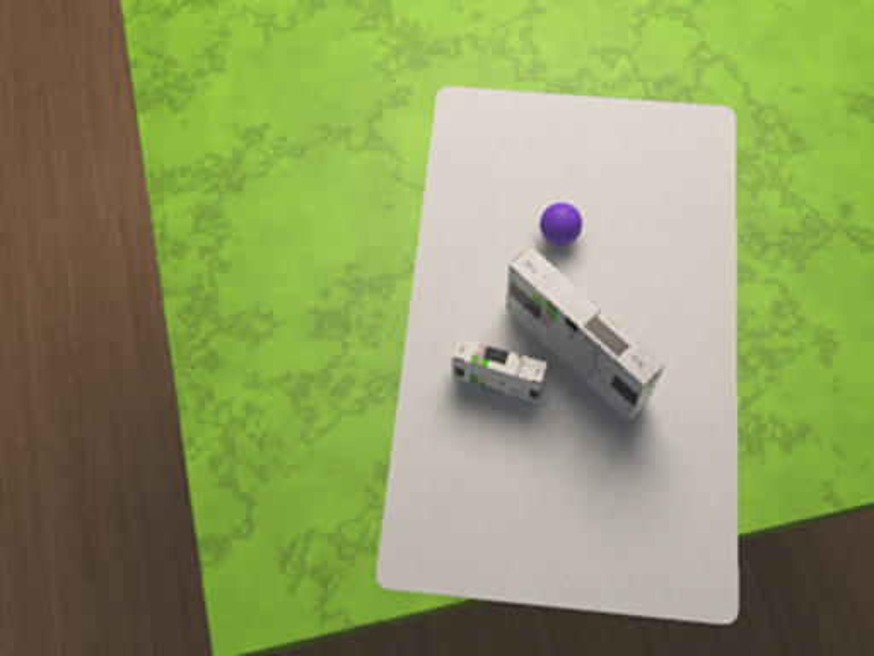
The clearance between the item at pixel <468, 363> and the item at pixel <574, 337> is 2.9 centimetres.
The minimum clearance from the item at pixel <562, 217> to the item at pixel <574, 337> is 5.1 centimetres.
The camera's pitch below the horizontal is 67°.
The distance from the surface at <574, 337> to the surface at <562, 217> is 14.0 centimetres.
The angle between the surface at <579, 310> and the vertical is 89°.
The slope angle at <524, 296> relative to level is 90°.
